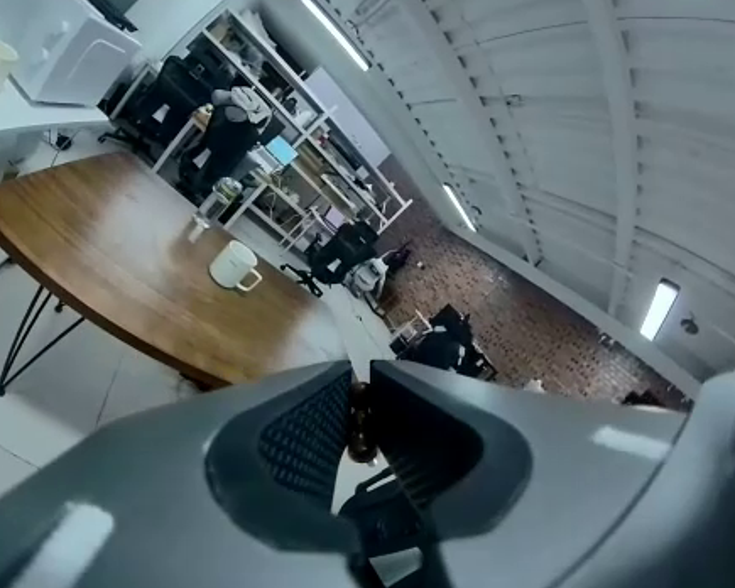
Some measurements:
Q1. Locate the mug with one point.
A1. (232, 262)

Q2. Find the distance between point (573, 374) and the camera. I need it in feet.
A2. The camera sees point (573, 374) at a depth of 11 ft.

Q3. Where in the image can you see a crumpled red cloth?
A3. I don't see the crumpled red cloth anywhere in the frame.

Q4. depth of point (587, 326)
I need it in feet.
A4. Point (587, 326) lies at roughly 11 ft from the camera.

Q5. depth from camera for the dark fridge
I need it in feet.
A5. I'd need a view that shows the dark fridge, and this one doesn't.

